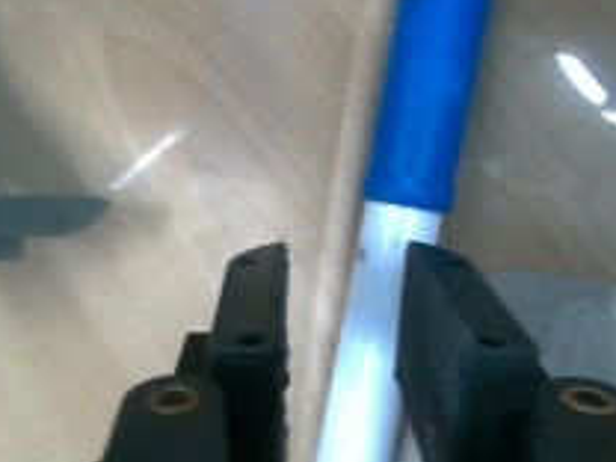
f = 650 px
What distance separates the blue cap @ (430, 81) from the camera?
Approx. 100 mm

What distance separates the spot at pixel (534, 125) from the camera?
Approx. 131 mm

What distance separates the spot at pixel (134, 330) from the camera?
Approx. 157 mm

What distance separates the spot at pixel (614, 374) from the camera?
Approx. 126 mm

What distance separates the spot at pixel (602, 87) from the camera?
Approx. 128 mm

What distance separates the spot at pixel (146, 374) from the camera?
Approx. 156 mm

